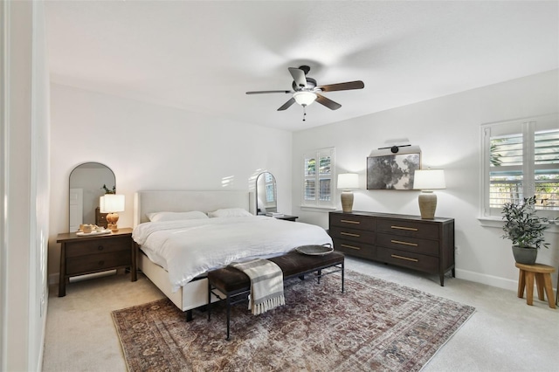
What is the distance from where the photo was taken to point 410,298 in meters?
3.03

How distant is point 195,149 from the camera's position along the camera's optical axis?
4.82 metres

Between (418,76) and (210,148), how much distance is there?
143 inches

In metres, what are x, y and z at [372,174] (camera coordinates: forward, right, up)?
(4.75, 1.70, 0.22)

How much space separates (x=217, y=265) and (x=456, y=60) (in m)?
3.36

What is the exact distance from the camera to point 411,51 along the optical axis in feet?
8.75

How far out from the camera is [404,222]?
3.79 meters

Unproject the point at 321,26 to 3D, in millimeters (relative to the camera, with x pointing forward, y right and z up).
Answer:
(2246, 367, 1382)

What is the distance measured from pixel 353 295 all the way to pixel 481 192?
7.56ft

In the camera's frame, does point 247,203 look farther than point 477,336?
Yes

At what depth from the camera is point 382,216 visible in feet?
13.6

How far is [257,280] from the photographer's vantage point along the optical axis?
7.75 ft

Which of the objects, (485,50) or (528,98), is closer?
(485,50)

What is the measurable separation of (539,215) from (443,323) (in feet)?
6.49

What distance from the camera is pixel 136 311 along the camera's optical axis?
8.79ft

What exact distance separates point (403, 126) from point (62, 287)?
17.5 feet

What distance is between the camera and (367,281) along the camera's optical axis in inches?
140

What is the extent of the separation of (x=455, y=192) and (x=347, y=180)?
169 centimetres

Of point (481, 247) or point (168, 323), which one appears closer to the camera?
point (168, 323)

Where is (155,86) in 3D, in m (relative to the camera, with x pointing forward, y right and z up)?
(3.61, -1.72, 1.38)

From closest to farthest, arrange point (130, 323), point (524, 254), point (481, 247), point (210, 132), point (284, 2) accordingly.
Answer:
point (284, 2) < point (130, 323) < point (524, 254) < point (481, 247) < point (210, 132)

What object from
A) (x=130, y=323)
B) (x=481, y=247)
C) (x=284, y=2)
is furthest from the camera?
(x=481, y=247)

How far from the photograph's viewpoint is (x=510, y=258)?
333cm
